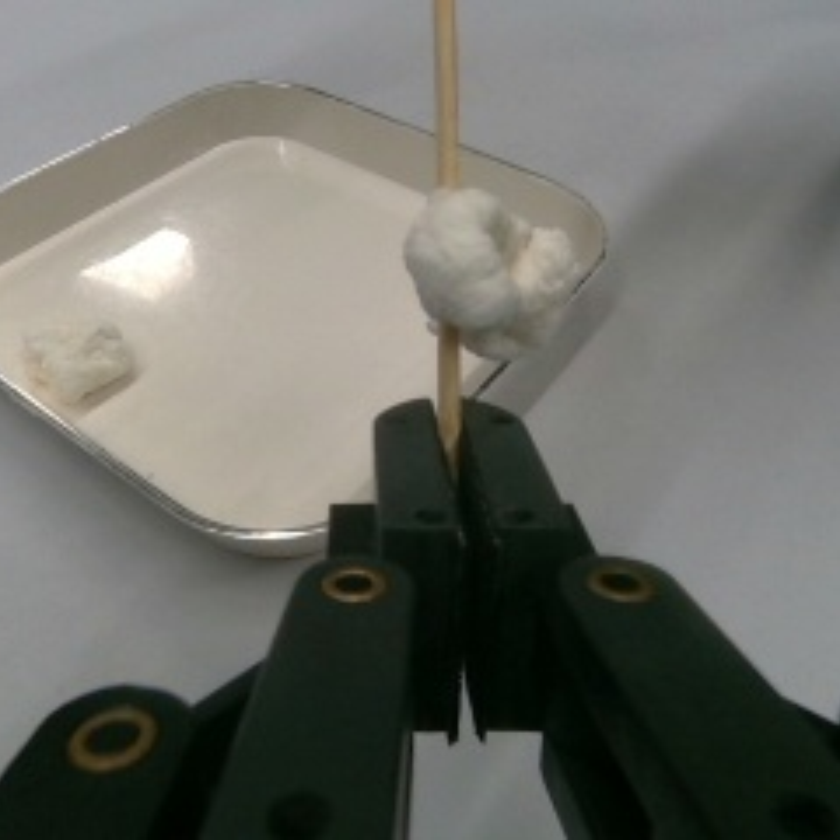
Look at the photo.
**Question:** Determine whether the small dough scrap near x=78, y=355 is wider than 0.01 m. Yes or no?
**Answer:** yes

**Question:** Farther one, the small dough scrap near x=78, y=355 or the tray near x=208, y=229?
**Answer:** It would be the tray.

